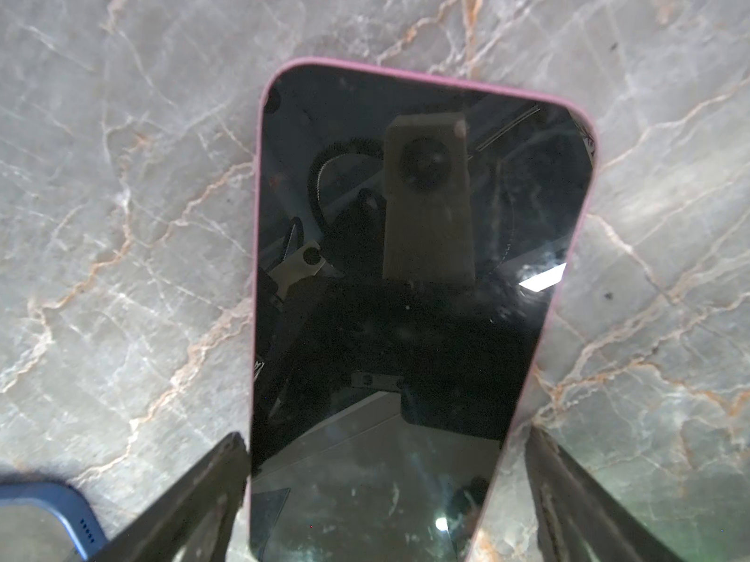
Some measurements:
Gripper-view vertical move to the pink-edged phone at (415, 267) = up
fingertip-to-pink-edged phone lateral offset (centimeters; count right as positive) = +1
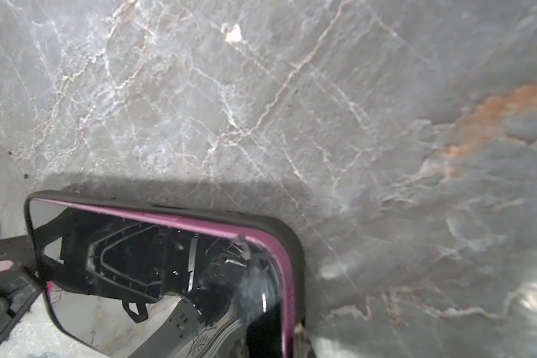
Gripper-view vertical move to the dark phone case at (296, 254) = up
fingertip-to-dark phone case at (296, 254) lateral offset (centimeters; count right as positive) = +1
